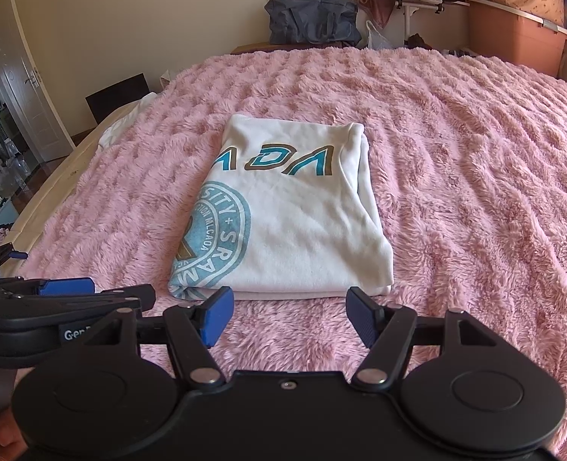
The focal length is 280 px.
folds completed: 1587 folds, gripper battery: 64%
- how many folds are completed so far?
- 1587 folds
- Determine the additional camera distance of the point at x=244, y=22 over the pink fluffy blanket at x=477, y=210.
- 45.1 inches
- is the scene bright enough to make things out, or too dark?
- Bright enough, indoor light
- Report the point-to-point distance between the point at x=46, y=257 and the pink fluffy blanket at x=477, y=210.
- 28.0 inches
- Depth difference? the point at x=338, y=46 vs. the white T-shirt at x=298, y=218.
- 40.7 inches
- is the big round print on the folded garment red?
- No, the round print is light blue.
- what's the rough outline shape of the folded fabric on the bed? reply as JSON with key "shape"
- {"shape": "roughly rectangular"}
